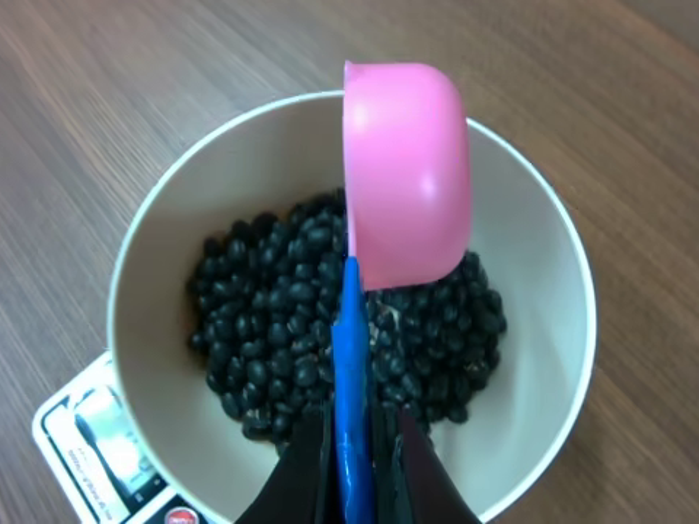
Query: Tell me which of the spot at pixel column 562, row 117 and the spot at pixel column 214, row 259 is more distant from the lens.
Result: spot at pixel column 562, row 117
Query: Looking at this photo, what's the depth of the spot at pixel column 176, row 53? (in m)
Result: 0.341
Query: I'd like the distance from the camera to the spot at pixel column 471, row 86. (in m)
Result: 0.322
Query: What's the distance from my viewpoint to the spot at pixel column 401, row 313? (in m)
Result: 0.213
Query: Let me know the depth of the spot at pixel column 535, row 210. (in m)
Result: 0.180
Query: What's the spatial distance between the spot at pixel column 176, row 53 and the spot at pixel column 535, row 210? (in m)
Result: 0.285
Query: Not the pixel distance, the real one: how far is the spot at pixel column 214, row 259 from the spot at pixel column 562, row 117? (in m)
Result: 0.247
